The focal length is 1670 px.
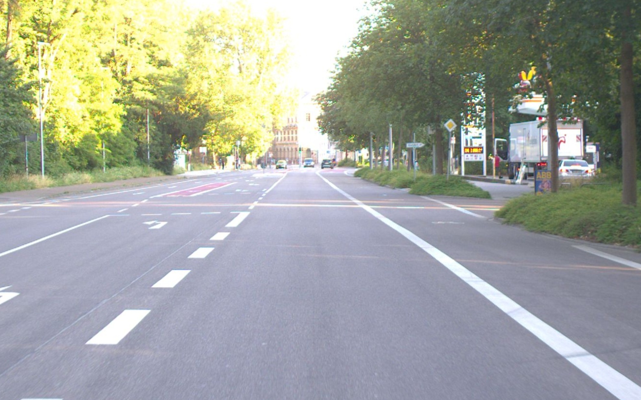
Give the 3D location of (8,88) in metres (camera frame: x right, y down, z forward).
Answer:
(-13.87, -4.92, 74.08)

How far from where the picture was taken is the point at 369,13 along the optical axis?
73375mm

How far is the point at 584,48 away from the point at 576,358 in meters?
18.5

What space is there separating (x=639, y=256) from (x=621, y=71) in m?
7.15

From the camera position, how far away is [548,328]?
51.0ft

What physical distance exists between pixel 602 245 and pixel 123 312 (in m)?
15.6

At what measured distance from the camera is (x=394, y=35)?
2744 inches

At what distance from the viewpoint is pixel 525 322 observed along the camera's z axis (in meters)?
16.1

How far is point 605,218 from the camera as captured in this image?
32249 millimetres

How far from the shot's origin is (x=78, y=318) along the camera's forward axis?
15988 mm

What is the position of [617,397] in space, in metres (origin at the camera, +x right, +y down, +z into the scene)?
(1.95, 1.29, 10.98)

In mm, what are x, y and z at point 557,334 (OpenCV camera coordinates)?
(2130, 1201, 15038)

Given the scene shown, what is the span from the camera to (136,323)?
50.5 ft

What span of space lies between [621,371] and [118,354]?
3867mm

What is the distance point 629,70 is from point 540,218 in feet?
18.1

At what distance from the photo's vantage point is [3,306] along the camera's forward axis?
17.6 m

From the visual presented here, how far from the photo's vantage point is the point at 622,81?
33645mm
